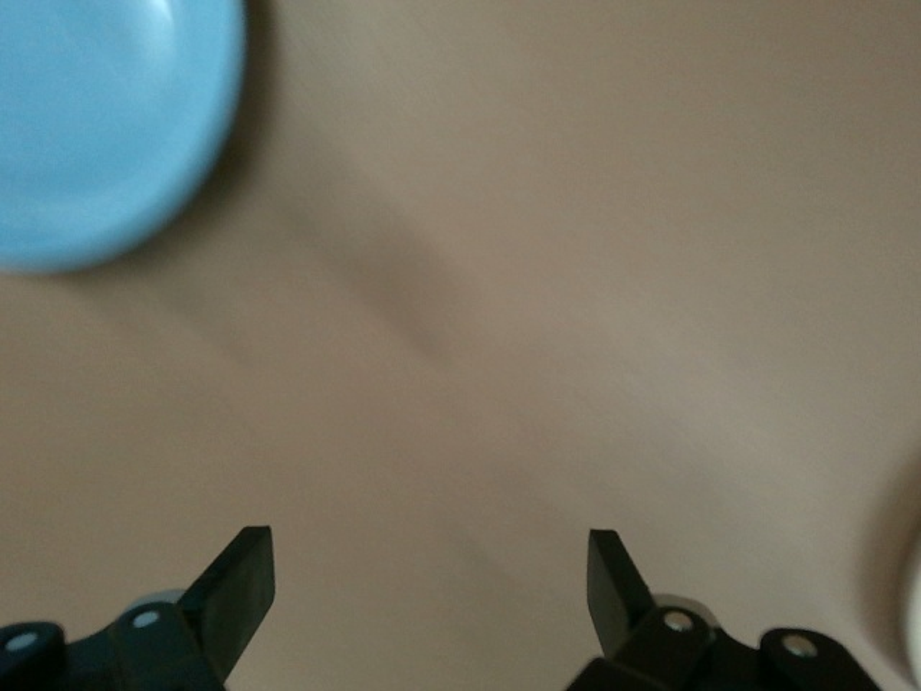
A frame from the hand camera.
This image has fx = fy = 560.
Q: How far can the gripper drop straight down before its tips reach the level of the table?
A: 10.8 centimeters.
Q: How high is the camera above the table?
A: 25.4 centimeters.
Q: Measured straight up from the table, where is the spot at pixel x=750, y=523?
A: 0.0 centimeters.
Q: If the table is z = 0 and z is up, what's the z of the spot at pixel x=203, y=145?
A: 2.4 centimeters.
